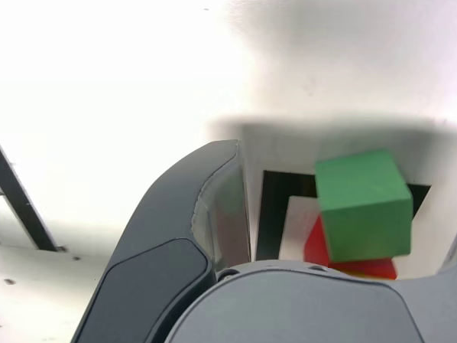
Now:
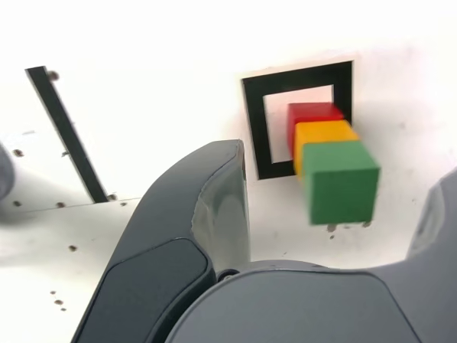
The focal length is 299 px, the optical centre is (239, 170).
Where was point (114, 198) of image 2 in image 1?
[65, 250]
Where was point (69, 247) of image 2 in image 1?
[5, 280]
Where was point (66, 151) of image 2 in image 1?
[1, 192]
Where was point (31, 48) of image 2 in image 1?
out of view
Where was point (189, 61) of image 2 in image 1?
[189, 130]
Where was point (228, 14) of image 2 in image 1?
[264, 83]
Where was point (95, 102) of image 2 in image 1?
[42, 148]
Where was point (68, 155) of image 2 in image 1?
[3, 196]
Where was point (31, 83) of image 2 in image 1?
out of view
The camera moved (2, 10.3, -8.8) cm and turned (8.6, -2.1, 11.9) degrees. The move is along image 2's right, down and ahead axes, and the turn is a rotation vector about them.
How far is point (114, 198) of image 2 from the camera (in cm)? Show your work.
In image 1: (65, 250)
Lens distortion: small
Corrected for the turn = (65, 250) rotated by (-8.6, 2.1, -11.9) degrees = (95, 333)
Shift in y = 333 − 198 = 135 px
Pixels from centre = 333 − 170 = 163 px
Depth = (focal length × move down − pixels from centre × move ahead) / shift = (299 × 10.3 − 163 × (-8.8)) / 135 = (3079.7 − (-1434.4)) / 135 = 4514.1 / 135 = 33.4 cm
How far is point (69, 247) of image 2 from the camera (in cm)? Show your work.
In image 1: (5, 280)
Lens distortion: small
Corrected for the turn = (5, 280) rotated by (-8.6, 2.1, -11.9) degrees = (38, 379)
Shift in y = 379 − 247 = 132 px
Pixels from centre = 379 − 170 = 209 px
Depth = (focal length × move down − pixels from centre × move ahead) / shift = (299 × 10.3 − 209 × (-8.8)) / 132 = (3079.7 − (-1839.2)) / 132 = 4918.9 / 132 = 37.3 cm
